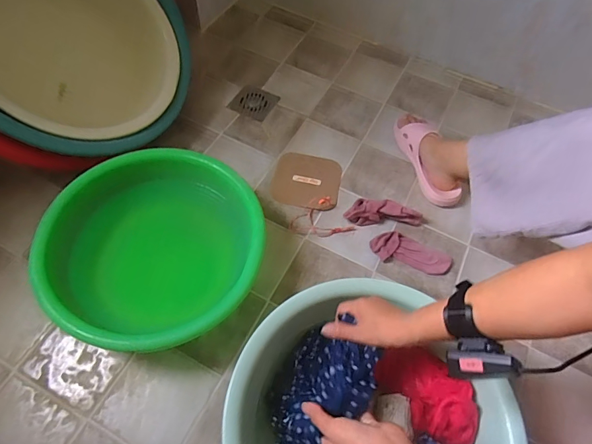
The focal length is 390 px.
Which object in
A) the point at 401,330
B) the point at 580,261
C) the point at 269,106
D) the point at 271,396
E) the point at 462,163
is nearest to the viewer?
the point at 580,261

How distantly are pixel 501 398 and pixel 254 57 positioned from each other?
3.226 ft

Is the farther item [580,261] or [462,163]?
[462,163]

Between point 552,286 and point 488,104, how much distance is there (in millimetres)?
798

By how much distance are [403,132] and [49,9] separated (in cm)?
76.5

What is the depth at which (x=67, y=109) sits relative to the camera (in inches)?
33.37

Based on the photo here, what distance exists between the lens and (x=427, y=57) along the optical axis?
1071 millimetres

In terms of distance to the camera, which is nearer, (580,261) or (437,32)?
(580,261)

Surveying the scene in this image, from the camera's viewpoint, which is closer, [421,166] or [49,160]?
[49,160]

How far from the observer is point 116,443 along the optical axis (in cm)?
58.5

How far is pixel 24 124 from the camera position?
657 millimetres

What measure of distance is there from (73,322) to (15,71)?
1.781 feet

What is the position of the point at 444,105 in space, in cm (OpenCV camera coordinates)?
(38.9, -30.5, 100.9)

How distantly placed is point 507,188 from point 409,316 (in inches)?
11.62

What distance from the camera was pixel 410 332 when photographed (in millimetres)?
474

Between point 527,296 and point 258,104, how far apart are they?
2.554 feet

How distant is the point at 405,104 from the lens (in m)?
1.008

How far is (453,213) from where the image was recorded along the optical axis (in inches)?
32.85

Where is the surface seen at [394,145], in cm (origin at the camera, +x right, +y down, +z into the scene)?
(23.7, -18.6, 93.5)

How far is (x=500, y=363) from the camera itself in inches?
15.85

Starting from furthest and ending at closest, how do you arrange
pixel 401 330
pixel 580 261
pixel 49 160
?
pixel 49 160, pixel 401 330, pixel 580 261

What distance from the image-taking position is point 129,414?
606 mm

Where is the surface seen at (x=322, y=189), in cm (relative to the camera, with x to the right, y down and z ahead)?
(5.7, -7.1, 84.2)
